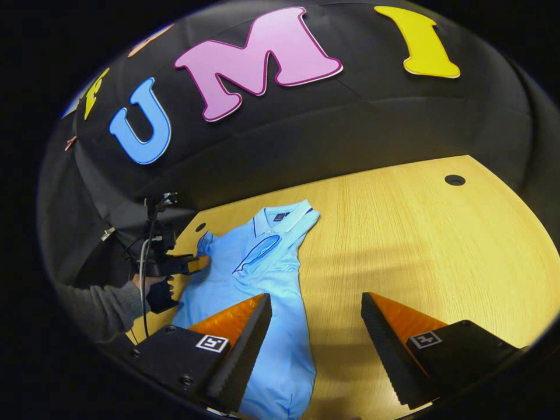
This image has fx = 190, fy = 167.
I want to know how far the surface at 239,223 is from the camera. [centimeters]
54.0 cm.
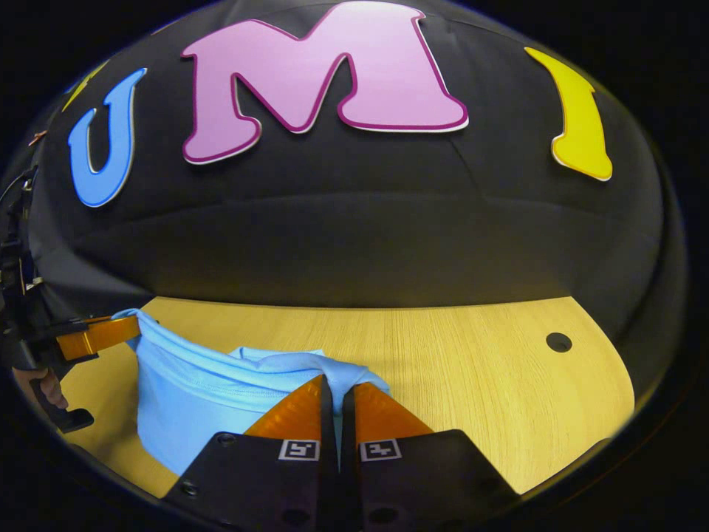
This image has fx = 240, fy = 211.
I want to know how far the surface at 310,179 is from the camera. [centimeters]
26.1 cm.
